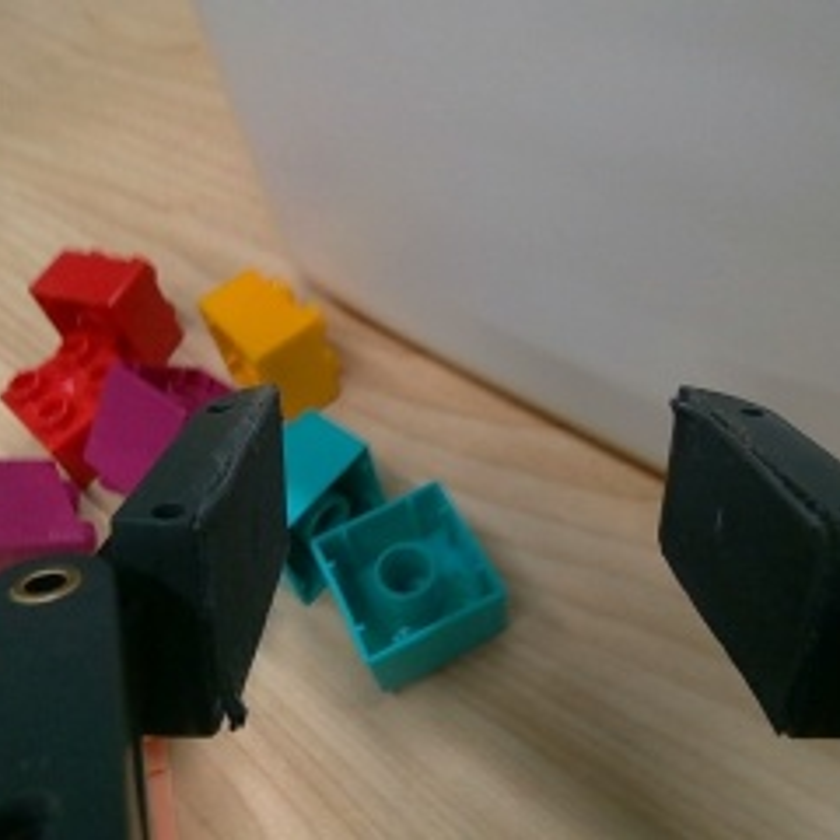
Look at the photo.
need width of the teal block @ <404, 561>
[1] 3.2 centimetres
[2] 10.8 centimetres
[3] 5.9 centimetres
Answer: 1
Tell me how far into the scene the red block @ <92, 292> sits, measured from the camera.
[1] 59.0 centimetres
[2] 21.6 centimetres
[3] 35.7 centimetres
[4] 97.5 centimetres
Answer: 2
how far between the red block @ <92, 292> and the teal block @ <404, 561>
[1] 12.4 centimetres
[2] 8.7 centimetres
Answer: 1
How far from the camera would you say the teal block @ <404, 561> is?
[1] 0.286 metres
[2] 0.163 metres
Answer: 2
